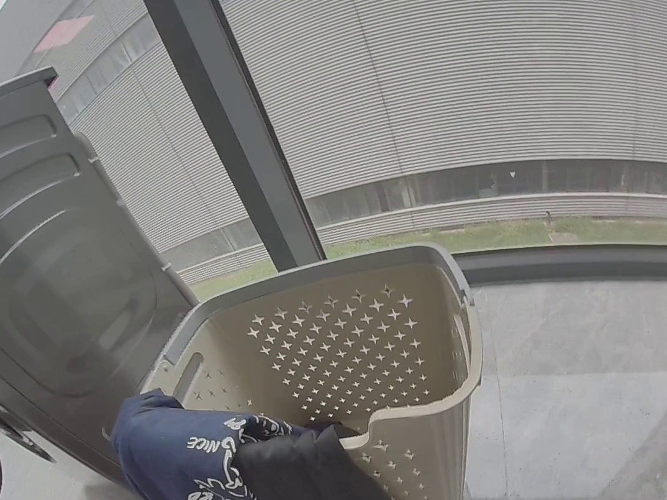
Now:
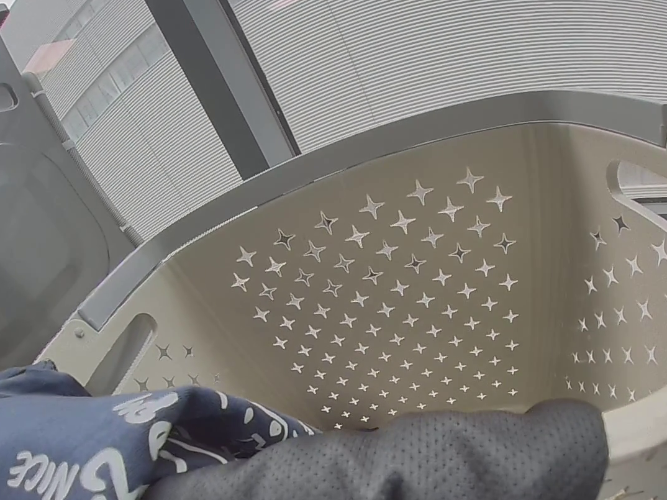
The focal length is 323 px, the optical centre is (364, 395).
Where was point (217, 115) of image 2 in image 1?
[232, 168]
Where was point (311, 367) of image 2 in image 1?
[295, 381]
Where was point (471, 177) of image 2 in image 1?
[388, 289]
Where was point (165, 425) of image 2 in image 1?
[242, 430]
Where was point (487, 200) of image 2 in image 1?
[398, 301]
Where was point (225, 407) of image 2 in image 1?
[257, 421]
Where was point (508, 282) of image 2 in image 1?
[415, 343]
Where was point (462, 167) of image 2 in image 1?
[383, 284]
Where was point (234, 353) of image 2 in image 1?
[247, 372]
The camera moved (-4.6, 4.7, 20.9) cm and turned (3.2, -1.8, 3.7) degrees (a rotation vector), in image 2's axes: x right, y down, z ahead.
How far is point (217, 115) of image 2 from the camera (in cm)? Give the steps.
In image 1: (232, 168)
Lens distortion: too large to triangulate
Depth by eye ≈ 44.0 cm
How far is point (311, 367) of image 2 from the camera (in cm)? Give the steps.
In image 1: (295, 381)
Lens distortion: small
Corrected for the turn = (295, 381) rotated by (-3.2, 1.8, -3.7) degrees = (305, 403)
Shift in y = 403 - 367 = 36 px
Pixels from centre = 403 - 395 = 8 px
Depth = (focal length * move down - pixels from centre * move ahead) / shift = (323 * 4.7 - 8 * 20.9) / 36 = (1518.1 - 167.2) / 36 = 1350.9 / 36 = 37.5 cm
